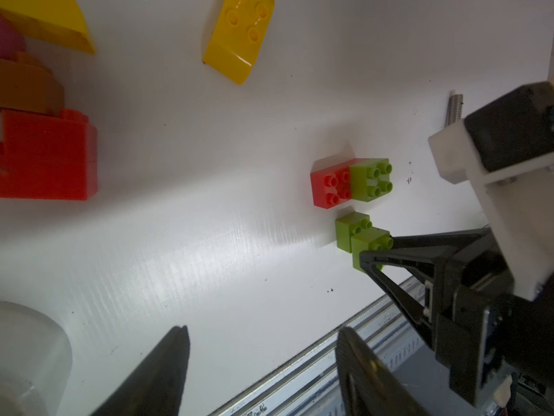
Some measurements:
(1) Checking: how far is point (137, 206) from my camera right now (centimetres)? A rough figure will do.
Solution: 16 cm
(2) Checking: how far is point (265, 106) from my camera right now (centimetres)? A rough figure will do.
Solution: 19 cm
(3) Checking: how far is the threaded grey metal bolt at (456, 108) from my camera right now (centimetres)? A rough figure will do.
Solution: 31 cm
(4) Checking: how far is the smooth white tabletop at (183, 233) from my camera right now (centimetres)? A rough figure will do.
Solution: 17 cm
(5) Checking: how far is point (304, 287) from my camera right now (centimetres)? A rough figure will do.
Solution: 25 cm
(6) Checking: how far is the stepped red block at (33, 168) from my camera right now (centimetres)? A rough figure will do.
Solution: 10 cm
